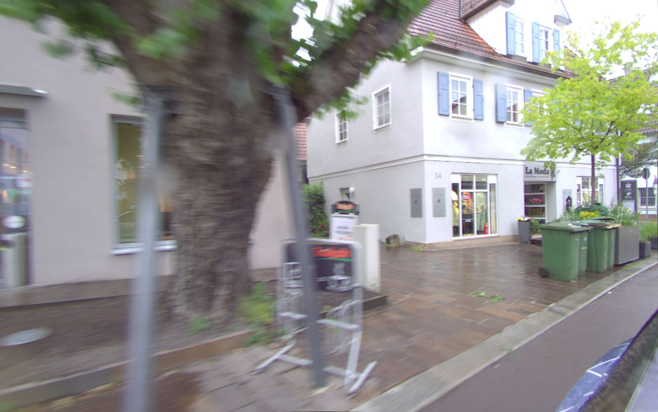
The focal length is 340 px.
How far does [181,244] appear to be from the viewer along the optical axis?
3.36 m

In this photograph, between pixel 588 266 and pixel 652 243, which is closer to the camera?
pixel 588 266

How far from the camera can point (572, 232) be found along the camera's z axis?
6517 millimetres

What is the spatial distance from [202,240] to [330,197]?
1364cm

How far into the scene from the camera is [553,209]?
1408 centimetres

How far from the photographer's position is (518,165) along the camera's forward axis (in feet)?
41.7

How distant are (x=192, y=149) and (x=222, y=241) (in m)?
1.05

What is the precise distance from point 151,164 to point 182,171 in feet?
1.90

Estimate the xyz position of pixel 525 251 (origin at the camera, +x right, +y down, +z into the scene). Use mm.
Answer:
(5935, 1399, 10027)

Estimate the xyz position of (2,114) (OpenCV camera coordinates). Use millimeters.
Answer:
(-5343, -1391, 5638)

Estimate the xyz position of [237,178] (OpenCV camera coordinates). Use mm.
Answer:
(-725, -192, 2827)

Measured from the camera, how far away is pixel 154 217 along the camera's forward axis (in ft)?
7.81

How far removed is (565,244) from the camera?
21.7ft

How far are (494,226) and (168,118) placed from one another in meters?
12.6

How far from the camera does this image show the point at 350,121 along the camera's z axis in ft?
11.8

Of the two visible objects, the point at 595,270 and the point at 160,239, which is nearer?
the point at 160,239

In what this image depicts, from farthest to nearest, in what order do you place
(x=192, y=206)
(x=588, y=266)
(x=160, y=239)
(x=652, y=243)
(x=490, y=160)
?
1. (x=490, y=160)
2. (x=652, y=243)
3. (x=588, y=266)
4. (x=192, y=206)
5. (x=160, y=239)

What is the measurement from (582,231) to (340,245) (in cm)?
474

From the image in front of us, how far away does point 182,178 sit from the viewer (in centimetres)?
308

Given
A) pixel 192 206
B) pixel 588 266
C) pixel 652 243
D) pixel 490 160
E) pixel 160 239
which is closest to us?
pixel 160 239

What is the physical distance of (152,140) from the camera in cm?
258

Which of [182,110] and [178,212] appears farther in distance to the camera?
[178,212]

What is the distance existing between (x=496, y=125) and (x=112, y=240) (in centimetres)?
1211
